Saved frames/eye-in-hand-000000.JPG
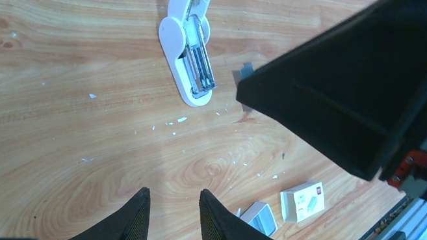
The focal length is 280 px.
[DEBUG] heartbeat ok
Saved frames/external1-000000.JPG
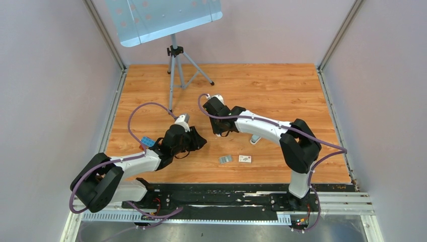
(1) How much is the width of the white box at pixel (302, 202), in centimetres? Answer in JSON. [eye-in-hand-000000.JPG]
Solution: {"estimate_cm": 3}
